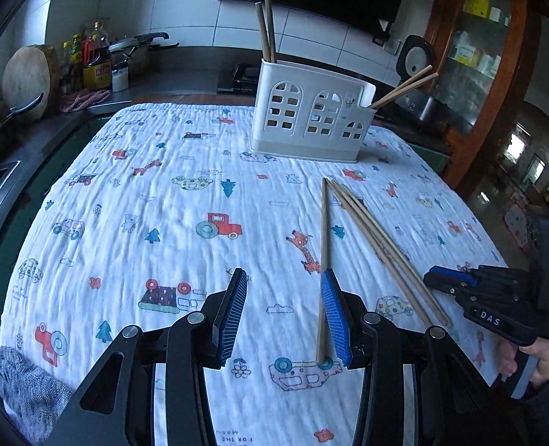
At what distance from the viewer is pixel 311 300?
7.38 inches

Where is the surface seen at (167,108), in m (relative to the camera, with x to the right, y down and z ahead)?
(-0.246, -0.256, 0.426)

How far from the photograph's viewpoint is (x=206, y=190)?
25.8 centimetres

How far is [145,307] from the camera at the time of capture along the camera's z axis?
0.152m

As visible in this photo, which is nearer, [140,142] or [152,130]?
[140,142]

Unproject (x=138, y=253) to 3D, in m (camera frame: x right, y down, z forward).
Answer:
(-0.127, 0.029, 0.183)

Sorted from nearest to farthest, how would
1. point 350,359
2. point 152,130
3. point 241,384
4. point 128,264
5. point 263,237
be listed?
point 350,359 → point 241,384 → point 128,264 → point 263,237 → point 152,130

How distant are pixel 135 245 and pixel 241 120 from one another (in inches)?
13.26

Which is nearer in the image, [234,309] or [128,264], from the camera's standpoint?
[234,309]

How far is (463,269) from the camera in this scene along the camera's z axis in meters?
0.243

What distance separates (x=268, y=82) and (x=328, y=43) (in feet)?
3.288

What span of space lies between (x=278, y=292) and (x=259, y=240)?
0.057 meters

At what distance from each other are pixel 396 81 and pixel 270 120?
1.306 metres

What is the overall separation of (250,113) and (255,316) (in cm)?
42.9

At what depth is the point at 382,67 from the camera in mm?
992

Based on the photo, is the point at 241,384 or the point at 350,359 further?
the point at 241,384

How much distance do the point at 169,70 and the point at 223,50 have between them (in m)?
0.272

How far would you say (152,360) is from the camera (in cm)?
6.3

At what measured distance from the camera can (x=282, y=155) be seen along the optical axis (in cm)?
34.7

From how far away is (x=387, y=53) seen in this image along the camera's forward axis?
917mm

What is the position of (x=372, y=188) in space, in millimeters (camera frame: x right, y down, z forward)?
(153, -54, 328)

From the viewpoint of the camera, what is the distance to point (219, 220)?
0.756ft

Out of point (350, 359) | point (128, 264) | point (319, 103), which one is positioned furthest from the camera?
point (319, 103)
